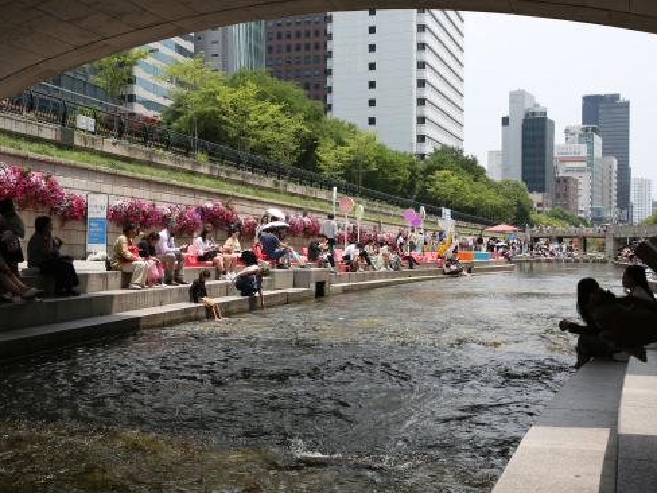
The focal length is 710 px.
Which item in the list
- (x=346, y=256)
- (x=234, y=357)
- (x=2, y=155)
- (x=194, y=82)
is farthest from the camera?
(x=194, y=82)

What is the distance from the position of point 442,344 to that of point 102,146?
19.2 m

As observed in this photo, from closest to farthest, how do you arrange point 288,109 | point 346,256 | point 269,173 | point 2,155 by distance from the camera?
point 2,155 < point 346,256 < point 269,173 < point 288,109

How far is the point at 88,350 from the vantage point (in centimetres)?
979

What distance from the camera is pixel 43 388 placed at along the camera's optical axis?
7.31m

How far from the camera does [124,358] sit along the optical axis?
921cm

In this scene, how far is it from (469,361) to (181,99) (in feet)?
200

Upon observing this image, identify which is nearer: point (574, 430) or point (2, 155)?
point (574, 430)

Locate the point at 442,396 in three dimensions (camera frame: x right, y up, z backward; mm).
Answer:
(1190, -1573, -7452)

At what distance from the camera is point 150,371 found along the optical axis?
27.7 feet

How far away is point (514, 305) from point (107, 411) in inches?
558

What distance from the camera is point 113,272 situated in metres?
13.7

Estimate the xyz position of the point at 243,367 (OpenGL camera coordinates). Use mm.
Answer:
(-1078, -1519, -8880)

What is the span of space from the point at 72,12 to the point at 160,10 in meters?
1.33

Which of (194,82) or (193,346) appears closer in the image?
(193,346)

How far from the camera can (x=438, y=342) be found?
11453 mm

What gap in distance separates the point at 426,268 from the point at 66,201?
1896 cm

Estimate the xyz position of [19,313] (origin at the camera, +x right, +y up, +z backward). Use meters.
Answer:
(-4.49, -0.97, -10.14)

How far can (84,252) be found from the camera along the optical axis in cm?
2206

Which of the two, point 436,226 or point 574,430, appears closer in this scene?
point 574,430

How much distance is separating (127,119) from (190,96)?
31970mm

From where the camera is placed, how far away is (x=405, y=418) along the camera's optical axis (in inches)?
256

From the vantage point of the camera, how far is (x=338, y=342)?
11.2m
